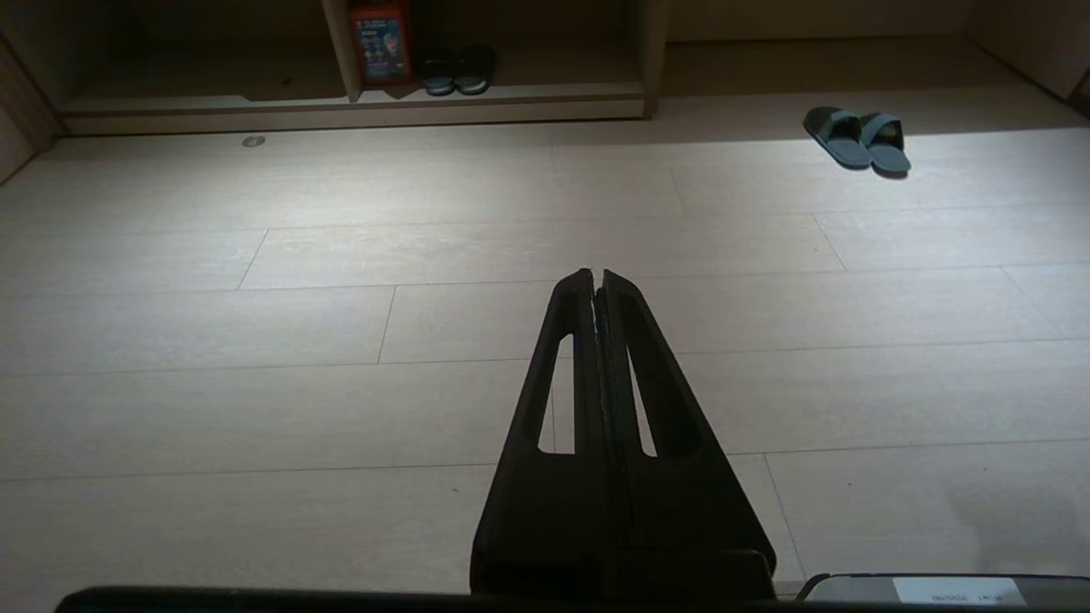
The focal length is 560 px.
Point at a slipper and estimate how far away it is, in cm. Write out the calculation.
Location: (834, 126)
Endpoints: (827, 150), (859, 119)
Span in the image = sqrt((859 - 827)^2 + (150 - 119)^2) = 45 px
Physical span: about 11.4 cm
Depth = focal length * physical span / span in the image = 560 * 11.4 / 45 = 141.9 cm
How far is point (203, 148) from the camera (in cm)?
147.3
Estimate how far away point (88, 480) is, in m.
0.81
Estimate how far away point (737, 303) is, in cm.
104.3
